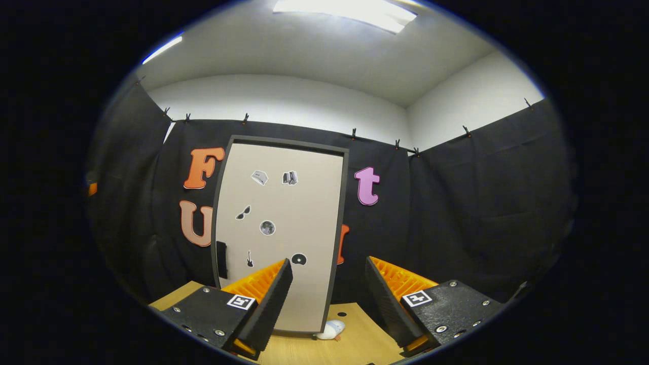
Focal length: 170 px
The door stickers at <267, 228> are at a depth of 48.4 centimetres.
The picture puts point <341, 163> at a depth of 57.0 centimetres.
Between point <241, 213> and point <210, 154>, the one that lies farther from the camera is point <210, 154>.
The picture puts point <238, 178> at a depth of 49.6 centimetres.
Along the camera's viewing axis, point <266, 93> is 165.1 centimetres out.
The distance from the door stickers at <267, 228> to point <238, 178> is 21.5 centimetres.
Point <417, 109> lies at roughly 177.8 centimetres from the camera.
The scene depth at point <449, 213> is 76.8 centimetres.
